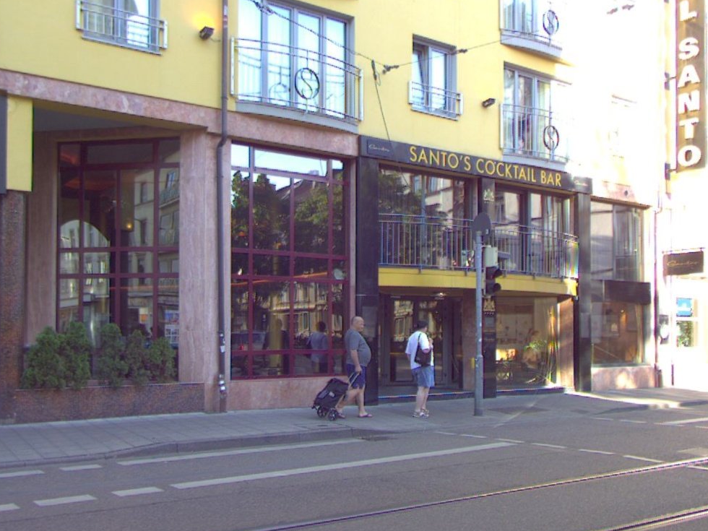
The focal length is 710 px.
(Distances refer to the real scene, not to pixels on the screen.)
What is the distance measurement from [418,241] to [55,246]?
25.5 ft

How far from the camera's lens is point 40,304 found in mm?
12725

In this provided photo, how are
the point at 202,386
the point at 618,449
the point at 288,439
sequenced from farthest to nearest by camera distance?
the point at 202,386 > the point at 288,439 > the point at 618,449

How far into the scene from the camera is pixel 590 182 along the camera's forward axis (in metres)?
19.5

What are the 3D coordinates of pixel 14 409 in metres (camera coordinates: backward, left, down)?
(-10.46, 5.26, 2.14)

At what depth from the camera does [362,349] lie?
42.4 ft

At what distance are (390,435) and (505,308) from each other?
44.4 feet

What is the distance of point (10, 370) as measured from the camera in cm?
1057

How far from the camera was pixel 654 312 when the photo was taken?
2111cm

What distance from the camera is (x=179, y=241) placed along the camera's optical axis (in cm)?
1264

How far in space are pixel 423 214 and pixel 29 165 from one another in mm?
8451

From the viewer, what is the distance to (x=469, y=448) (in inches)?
362

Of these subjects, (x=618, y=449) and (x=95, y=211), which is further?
(x=95, y=211)

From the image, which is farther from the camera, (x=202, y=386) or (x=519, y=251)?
(x=519, y=251)

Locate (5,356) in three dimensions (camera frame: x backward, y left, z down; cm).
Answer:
(-1048, 540, 134)

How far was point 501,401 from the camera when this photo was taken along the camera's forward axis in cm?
1503

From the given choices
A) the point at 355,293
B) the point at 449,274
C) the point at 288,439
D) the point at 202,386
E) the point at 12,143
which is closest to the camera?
the point at 288,439

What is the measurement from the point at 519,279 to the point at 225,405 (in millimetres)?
7849

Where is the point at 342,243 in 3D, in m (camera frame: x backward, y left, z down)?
(-14.78, 0.26, -0.43)

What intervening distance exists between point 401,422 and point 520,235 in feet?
25.9

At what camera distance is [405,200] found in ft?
52.8

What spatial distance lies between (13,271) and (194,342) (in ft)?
10.8

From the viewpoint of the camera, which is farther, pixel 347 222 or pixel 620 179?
pixel 620 179
